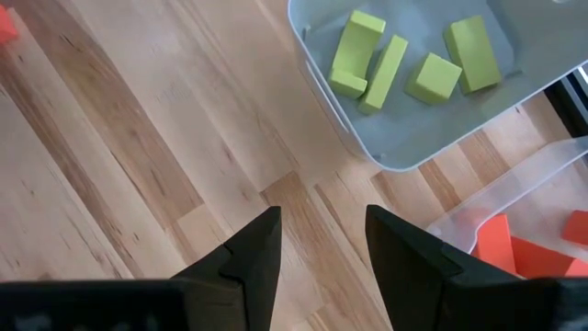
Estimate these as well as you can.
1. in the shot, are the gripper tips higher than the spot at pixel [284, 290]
yes
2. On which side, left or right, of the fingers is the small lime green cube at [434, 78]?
right
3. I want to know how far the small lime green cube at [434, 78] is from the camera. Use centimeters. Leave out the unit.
24.0
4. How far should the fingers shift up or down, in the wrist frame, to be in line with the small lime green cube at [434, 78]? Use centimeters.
3.8 up
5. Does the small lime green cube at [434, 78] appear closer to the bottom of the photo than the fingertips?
no
